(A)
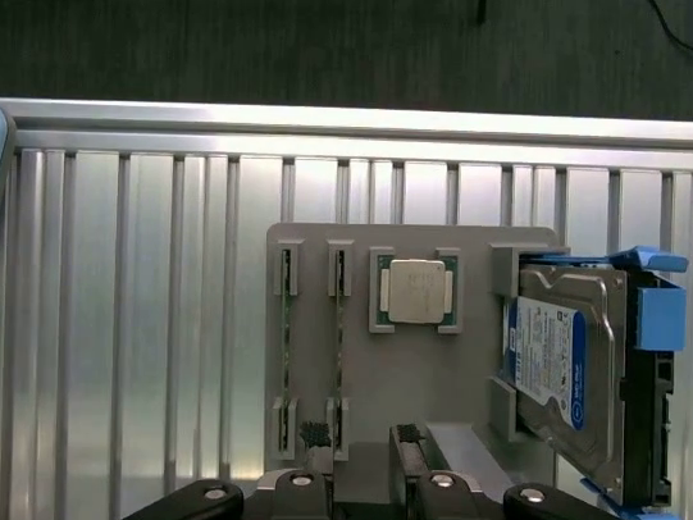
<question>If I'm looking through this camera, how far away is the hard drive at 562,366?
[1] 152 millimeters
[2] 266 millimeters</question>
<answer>[2]</answer>
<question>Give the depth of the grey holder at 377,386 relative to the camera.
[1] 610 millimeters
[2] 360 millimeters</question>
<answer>[2]</answer>
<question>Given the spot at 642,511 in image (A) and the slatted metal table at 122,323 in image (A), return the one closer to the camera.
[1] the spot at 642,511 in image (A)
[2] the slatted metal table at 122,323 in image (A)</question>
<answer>[1]</answer>
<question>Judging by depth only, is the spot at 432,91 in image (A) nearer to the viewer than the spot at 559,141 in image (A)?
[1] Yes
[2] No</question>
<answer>[2]</answer>
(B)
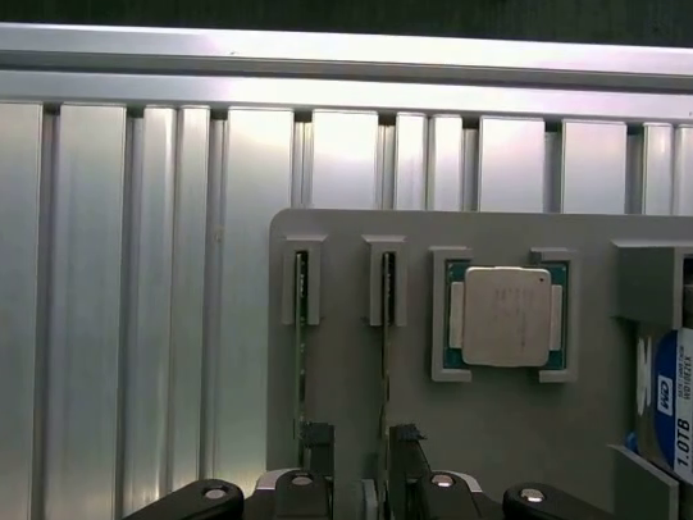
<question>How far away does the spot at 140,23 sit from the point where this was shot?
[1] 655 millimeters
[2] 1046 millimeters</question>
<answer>[2]</answer>
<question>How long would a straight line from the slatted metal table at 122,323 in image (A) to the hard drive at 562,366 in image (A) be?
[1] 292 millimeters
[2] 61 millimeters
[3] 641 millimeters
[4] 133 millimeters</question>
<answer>[1]</answer>
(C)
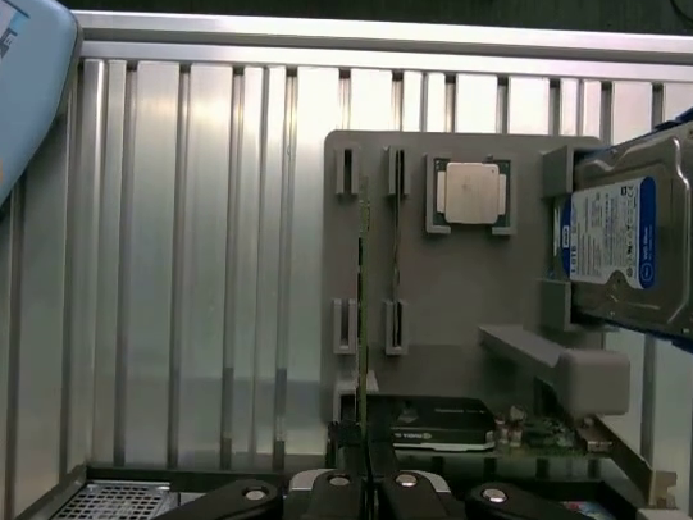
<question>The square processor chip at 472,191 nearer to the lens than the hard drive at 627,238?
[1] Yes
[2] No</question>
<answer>[2]</answer>
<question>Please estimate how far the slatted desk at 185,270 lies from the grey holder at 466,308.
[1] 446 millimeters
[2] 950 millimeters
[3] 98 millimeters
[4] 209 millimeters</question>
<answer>[4]</answer>
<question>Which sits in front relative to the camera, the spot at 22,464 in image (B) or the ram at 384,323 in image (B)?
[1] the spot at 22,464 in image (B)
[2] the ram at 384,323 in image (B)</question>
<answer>[2]</answer>
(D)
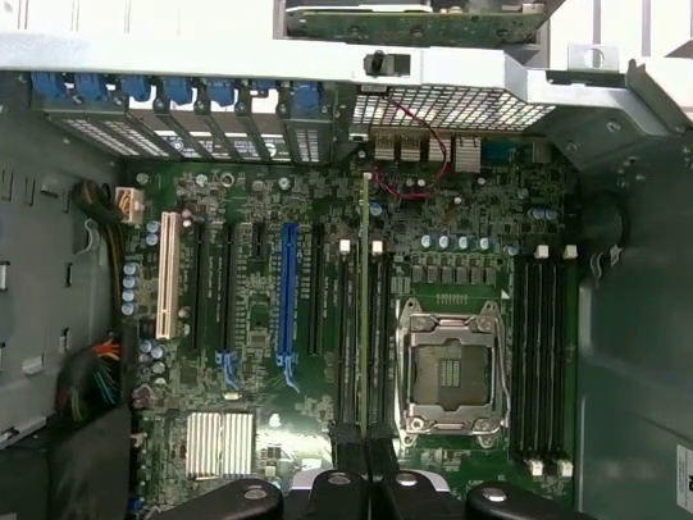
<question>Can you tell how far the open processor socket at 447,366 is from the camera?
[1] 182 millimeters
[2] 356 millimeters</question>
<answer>[2]</answer>
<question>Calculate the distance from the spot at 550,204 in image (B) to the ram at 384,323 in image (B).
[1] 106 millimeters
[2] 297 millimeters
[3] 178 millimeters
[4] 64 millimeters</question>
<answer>[1]</answer>
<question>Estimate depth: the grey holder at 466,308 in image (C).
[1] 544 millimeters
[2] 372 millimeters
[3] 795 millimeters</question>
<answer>[2]</answer>
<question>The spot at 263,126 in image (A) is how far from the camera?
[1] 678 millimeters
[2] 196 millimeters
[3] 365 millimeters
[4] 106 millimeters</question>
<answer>[3]</answer>
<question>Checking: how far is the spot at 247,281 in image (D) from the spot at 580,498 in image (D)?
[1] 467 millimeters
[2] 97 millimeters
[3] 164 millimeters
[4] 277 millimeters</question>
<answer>[4]</answer>
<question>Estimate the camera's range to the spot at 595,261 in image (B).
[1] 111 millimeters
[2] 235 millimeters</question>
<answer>[2]</answer>
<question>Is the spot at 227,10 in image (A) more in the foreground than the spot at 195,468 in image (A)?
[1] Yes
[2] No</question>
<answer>[2]</answer>
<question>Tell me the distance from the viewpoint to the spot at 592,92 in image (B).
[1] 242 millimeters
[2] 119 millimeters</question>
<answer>[1]</answer>
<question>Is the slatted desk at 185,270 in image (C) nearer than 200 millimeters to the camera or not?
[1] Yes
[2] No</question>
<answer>[2]</answer>
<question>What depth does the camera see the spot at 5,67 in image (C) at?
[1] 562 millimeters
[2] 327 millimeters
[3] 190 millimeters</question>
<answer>[2]</answer>
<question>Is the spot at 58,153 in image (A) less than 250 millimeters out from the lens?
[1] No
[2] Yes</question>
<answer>[1]</answer>
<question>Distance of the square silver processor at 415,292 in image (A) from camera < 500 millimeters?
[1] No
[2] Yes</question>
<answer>[2]</answer>
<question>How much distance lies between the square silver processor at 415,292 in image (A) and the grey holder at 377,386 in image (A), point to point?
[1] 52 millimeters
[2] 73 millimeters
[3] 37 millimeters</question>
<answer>[2]</answer>
